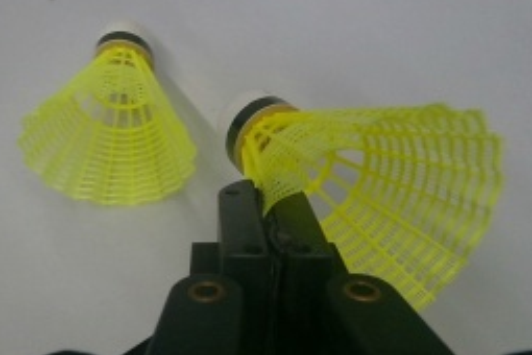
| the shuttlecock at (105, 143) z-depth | 21.0 cm |
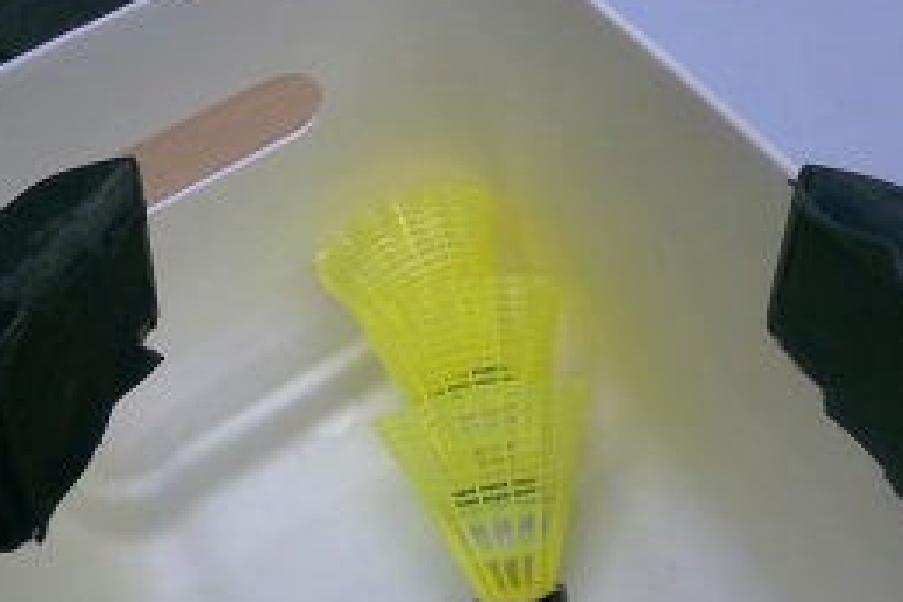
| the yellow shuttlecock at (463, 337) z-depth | 23.0 cm |
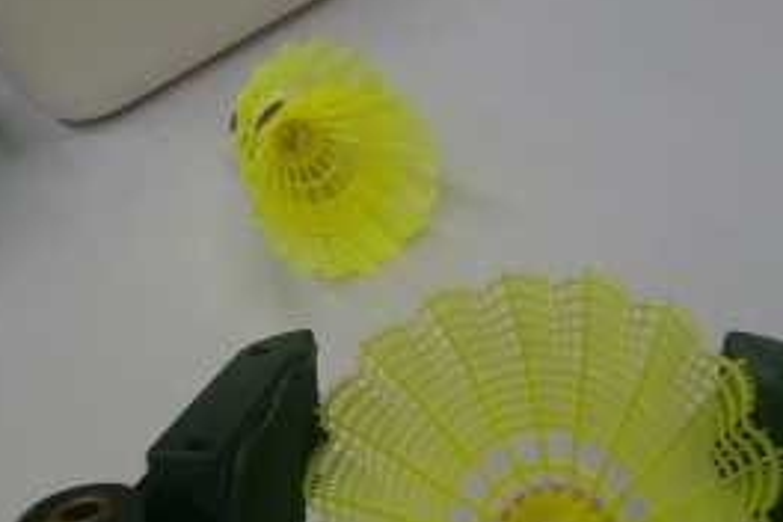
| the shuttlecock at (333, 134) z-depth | 24.2 cm |
